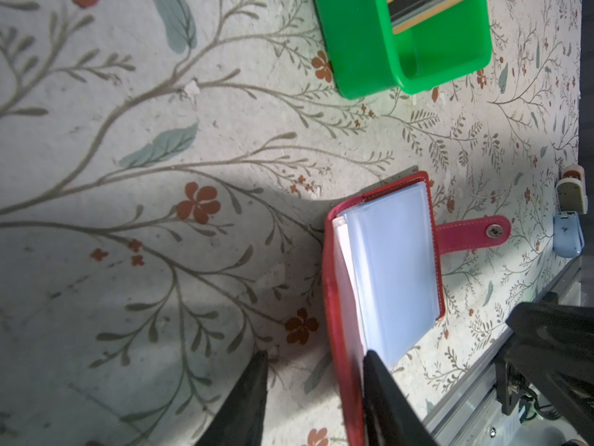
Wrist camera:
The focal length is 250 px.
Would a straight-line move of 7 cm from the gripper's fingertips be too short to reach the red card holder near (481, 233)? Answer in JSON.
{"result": true}
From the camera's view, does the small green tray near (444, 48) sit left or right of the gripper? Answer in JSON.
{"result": "right"}
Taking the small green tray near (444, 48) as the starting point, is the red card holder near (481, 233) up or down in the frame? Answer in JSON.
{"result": "down"}
